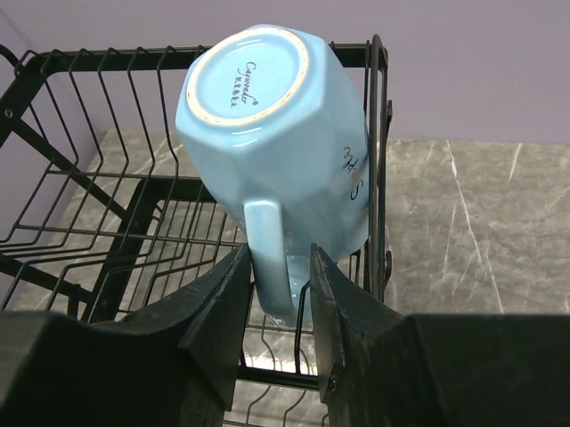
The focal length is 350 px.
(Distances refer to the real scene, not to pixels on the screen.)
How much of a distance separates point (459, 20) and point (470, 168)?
7.31 inches

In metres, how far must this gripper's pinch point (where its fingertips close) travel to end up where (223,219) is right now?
0.32

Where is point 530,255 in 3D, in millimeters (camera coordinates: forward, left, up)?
(388, -267, -49)

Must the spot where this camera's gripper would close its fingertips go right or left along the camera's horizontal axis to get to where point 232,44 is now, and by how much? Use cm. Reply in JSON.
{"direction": "left", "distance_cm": 1.9}

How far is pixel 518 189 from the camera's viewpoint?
42.9cm

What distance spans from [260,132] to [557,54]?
1.294 ft

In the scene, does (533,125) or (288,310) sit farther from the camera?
(533,125)

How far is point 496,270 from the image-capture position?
15.17 inches

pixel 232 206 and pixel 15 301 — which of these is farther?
pixel 15 301

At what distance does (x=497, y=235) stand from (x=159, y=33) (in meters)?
0.47

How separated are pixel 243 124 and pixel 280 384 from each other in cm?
10.4

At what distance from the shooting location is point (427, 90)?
0.42 metres

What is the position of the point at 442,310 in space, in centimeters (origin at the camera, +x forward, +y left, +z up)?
(37.3, -16.1, -10.6)

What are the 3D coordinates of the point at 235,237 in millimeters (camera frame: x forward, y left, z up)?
(445, 71, -32)

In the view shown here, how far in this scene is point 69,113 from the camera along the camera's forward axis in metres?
0.53

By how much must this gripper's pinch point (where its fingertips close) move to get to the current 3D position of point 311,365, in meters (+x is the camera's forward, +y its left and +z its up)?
(0.207, -0.025, -0.138)

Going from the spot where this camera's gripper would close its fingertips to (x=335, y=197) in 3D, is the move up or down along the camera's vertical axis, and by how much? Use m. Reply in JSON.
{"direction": "up", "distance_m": 0.025}

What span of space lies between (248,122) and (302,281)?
0.254 feet

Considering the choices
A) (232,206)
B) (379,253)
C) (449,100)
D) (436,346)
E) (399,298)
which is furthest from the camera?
(449,100)

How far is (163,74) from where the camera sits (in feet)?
1.53

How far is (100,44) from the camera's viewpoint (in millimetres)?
446

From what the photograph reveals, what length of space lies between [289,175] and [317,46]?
2.01 inches

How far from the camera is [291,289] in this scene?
159mm

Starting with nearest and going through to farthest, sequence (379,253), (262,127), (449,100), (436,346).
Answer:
1. (436,346)
2. (262,127)
3. (379,253)
4. (449,100)

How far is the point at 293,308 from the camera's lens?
147 mm

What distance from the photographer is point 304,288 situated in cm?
15.6
